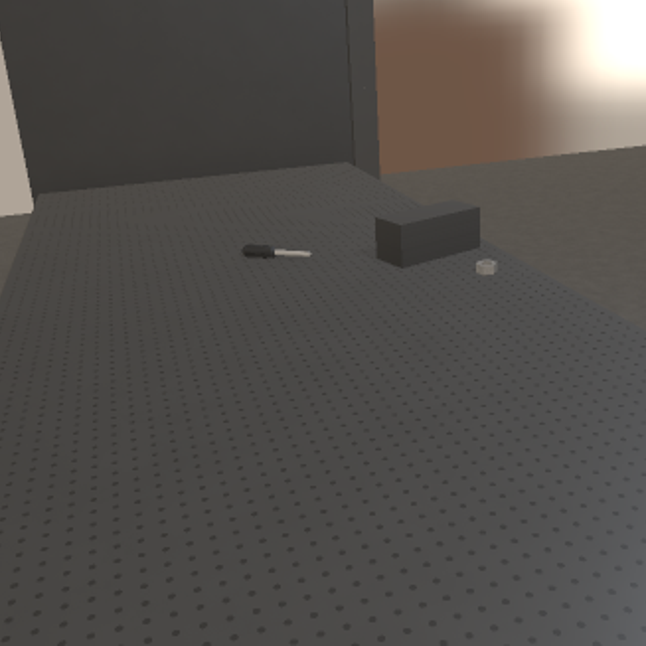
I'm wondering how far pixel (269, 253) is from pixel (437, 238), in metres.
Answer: 0.19
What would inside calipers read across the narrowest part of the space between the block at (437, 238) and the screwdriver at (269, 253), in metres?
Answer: 0.07
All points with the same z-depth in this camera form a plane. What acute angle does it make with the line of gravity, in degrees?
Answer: 22
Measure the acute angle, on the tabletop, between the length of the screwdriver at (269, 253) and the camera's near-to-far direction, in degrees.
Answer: 67
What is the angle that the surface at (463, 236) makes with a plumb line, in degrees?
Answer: 0
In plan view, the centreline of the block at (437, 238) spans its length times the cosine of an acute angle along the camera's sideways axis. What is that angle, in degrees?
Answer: 31
